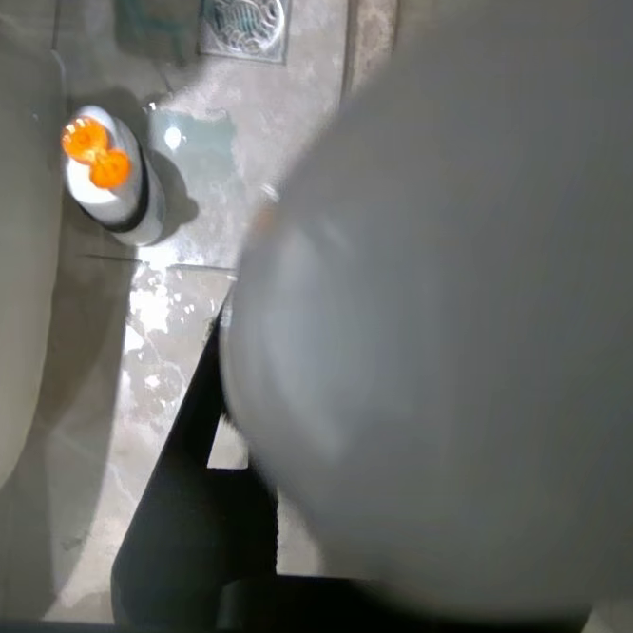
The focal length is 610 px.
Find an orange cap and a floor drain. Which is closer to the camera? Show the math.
Orange cap: at (114, 178), depth ≈ 41.8 cm
Floor drain: at (244, 10), depth ≈ 71.1 cm
Compare the depths: 41.8 < 71.1
Answer: orange cap
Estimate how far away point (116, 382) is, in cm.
69.6
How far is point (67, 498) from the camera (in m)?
0.69
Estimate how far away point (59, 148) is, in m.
0.68
